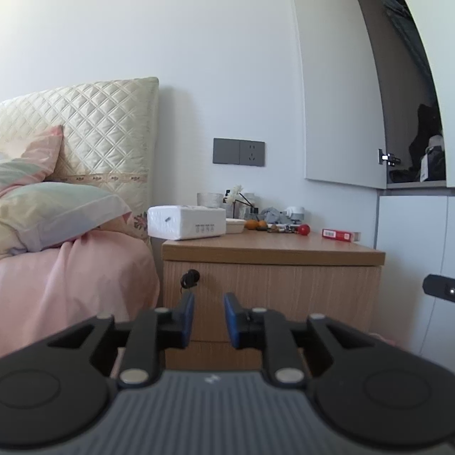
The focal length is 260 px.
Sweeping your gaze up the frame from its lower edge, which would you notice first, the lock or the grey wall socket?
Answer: the lock
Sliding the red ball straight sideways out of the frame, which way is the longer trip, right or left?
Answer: left
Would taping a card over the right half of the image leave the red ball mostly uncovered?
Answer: no
